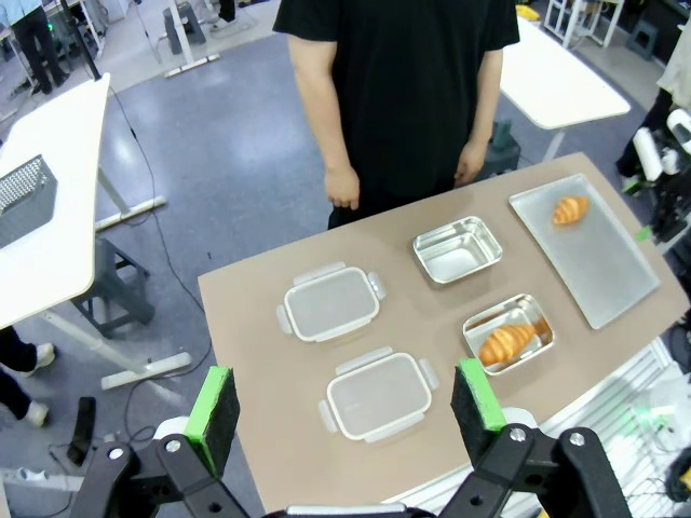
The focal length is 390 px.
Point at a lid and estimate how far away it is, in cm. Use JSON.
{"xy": [382, 394], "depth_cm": 73.9}
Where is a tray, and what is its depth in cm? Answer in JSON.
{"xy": [606, 272], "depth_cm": 85.4}
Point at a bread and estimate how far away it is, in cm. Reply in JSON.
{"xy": [507, 342], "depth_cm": 73.1}
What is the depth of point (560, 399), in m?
0.710
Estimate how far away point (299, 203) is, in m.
2.093
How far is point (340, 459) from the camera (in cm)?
67.8
